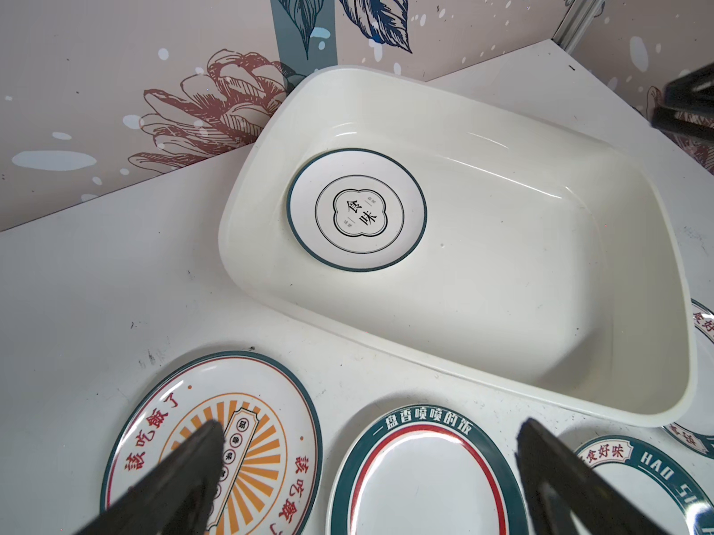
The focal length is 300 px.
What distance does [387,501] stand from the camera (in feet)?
0.916

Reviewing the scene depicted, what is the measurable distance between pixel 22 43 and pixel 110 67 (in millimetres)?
59

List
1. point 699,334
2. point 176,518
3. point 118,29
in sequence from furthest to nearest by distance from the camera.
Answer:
point 699,334 > point 118,29 > point 176,518

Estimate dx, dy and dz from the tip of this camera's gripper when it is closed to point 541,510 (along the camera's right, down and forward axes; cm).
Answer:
(4.8, 1.4, -1.3)

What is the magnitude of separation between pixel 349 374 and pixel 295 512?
0.117m

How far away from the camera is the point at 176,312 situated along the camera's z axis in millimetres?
339

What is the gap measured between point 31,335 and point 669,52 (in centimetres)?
102.8

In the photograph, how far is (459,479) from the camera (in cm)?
28.8

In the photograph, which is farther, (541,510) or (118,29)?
(118,29)

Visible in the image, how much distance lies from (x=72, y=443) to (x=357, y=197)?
36.8 centimetres

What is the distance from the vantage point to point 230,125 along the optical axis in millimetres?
427

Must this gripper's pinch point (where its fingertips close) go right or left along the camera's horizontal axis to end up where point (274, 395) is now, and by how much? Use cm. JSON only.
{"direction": "left", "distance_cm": 8.4}

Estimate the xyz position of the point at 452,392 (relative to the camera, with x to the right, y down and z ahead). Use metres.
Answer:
(0.105, 0.126, 0.325)

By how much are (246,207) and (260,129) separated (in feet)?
0.638

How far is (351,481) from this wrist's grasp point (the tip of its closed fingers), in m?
0.225

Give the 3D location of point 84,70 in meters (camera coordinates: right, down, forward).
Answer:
(-0.270, -0.183, 0.307)

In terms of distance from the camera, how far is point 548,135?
387 millimetres

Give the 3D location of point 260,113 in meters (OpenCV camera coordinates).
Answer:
(-0.137, -0.208, 0.436)

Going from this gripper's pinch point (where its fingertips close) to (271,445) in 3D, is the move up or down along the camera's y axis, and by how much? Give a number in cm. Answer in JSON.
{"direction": "down", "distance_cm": 10.7}

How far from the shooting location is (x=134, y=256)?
0.361 m

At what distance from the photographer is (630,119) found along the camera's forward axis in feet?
1.775

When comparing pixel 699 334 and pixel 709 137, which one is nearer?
pixel 709 137

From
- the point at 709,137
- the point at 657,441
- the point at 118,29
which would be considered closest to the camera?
the point at 709,137

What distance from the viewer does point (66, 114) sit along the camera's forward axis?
0.326 m

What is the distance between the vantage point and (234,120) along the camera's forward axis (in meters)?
0.424

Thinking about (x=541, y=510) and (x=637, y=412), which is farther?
(x=637, y=412)

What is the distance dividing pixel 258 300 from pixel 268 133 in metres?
0.176
